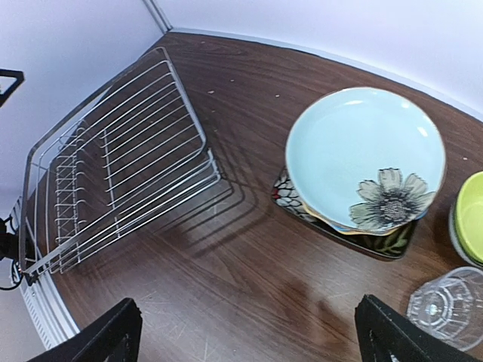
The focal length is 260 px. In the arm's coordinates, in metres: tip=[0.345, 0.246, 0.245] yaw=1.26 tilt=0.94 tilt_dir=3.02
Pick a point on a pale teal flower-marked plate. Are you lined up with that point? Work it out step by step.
Pale teal flower-marked plate: pixel (362, 147)
Going straight down, the gripper lands at: (298, 308)
Gap right in the image ≈ 0.105 m
Gap up in the image ≈ 0.179 m
Image right, in the arm's axes = (cos(yaw), sin(yaw)) = (cos(1.26), sin(1.26)) = (0.306, 0.952)
Image up, in the arm's axes = (-sin(yaw), cos(yaw)) = (-0.952, 0.306)
Move = gap right × image right + gap up × image up = 0.105 × (0.306, 0.952) + 0.179 × (-0.952, 0.306) = (-0.138, 0.155) m
Target = tip + move = (0.345, 0.246) + (-0.138, 0.155) = (0.207, 0.401) m
Distance to move = √((-0.138)² + 0.155²) = 0.208 m
Lined up (within 0.02 m)? 0.208 ≥ 0.02, so no
